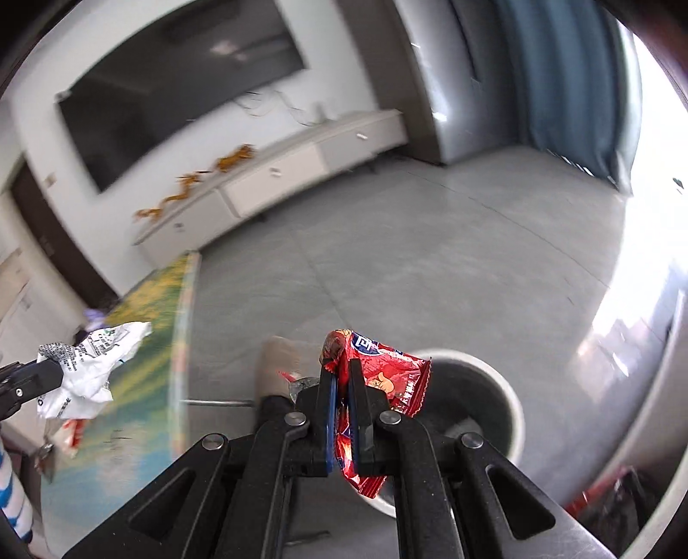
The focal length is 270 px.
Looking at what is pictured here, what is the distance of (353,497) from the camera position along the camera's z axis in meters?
0.471

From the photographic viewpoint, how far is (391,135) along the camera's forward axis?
4.677 ft

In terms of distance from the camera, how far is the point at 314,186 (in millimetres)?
1718

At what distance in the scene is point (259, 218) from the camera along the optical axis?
1.653 m

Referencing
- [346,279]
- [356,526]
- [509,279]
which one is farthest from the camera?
[346,279]

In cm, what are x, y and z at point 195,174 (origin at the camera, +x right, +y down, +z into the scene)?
(-88.2, -76.2, 131.1)

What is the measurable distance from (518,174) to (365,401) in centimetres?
162.1

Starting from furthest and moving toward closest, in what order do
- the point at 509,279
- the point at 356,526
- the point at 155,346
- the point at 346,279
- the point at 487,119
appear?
the point at 487,119 > the point at 346,279 > the point at 509,279 > the point at 356,526 > the point at 155,346

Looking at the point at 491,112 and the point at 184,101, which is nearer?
the point at 184,101

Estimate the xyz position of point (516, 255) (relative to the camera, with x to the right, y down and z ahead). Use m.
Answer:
(0.624, -0.156, 0.775)

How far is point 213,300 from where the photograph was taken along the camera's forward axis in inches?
46.32

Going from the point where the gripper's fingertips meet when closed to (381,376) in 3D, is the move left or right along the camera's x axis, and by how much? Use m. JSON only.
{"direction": "right", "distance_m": 0.019}

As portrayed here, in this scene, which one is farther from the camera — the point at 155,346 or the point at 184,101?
the point at 184,101

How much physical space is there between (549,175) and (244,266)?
1.804 metres

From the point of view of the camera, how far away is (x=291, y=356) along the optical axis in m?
0.679

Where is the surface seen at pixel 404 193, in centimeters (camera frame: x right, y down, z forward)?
(34.0, -55.8, 128.4)

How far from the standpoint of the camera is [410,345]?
2.301 ft

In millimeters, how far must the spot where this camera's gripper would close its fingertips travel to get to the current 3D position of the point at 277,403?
510

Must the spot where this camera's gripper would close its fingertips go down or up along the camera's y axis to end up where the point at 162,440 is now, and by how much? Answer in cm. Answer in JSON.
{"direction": "down", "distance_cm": 9.7}

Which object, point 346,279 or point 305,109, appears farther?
point 305,109

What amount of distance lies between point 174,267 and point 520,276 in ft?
3.123

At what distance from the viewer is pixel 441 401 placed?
439 mm

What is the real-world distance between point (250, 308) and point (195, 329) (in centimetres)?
31.4

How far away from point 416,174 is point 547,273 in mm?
1004

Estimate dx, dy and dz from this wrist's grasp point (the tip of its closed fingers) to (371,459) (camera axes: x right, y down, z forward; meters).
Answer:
(0.008, 0.008, -0.065)

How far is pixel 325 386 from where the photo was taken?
99 millimetres

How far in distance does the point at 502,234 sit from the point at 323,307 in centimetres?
74.1
